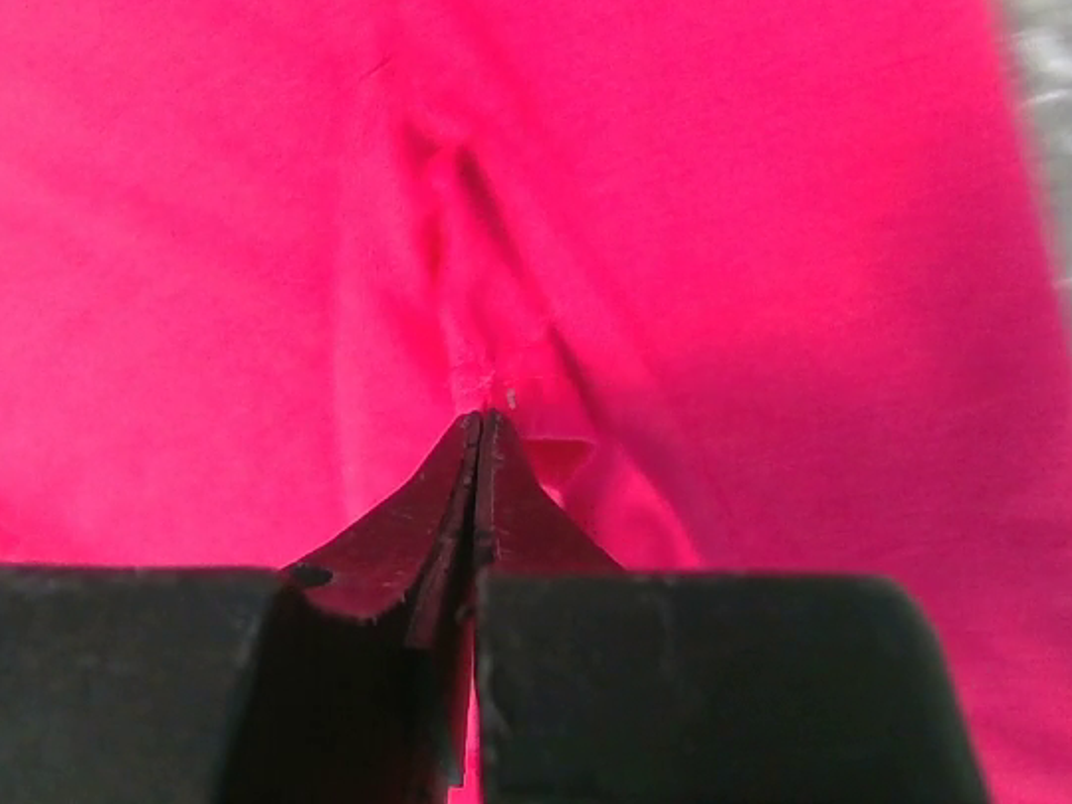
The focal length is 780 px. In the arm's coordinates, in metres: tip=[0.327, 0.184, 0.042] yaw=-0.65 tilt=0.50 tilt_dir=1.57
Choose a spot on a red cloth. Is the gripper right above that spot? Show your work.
Red cloth: at (264, 171)
Spot straight below the gripper: (509, 392)
Offset right in the picture: about -0.060 m
Offset up in the picture: about 0.040 m
Picture right, in the arm's axes = (cos(yaw), sin(yaw)) = (cos(-0.65), sin(-0.65)) = (0.796, -0.605)
Picture up, in the arm's axes = (-sin(yaw), cos(yaw)) = (0.605, 0.796)
Move = offset right * picture right + offset up * picture up = -0.060 * (0.796, -0.605) + 0.040 * (0.605, 0.796) = (-0.024, 0.068) m
New position = tip + move = (0.327, 0.184) + (-0.024, 0.068) = (0.303, 0.252) m
Length of the move = sqrt((-0.024)^2 + 0.068^2) = 0.072 m
Lined up (within 0.02 m)? 0.072 >= 0.02, so no
